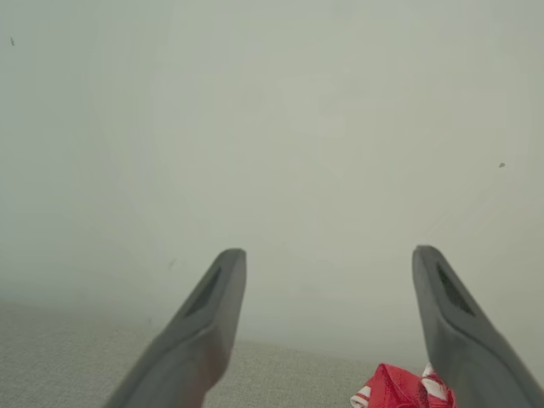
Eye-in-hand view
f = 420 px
Please determine how far apart the point at (126, 332) and the point at (196, 59) are. [millimetres] A rough figure will do. Write numbers in words. three hundred two millimetres
Say whether the point at (262, 370) sits closer to the lens than the point at (459, 119) does. (Y/N) Y
Are the camera and the point at (162, 234) separated by more than 1000 millimetres? (Y/N) N
distance from camera to the point at (397, 150) (millimetres)? A rough figure will do. Write numbers in words. four hundred eighty-three millimetres
Which is the closer of the two, the point at (126, 332) or the point at (73, 305)? the point at (126, 332)
Using depth, how far is the point at (73, 305) from the point at (162, 234) (millimetres)? A rough figure will do. Write numbers in words. one hundred seventy-five millimetres
